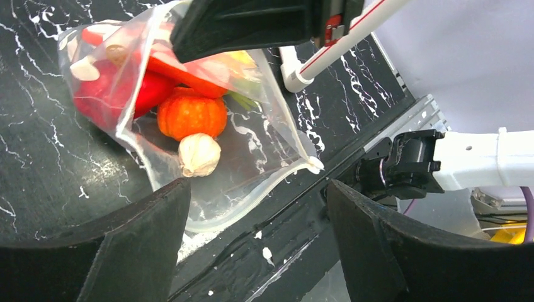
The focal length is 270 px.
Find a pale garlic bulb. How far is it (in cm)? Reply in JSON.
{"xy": [199, 154], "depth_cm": 27.9}
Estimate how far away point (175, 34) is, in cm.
15.3
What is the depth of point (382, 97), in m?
0.556
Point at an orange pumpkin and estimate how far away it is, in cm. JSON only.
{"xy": [192, 114], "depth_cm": 29.4}
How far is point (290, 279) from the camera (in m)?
0.390
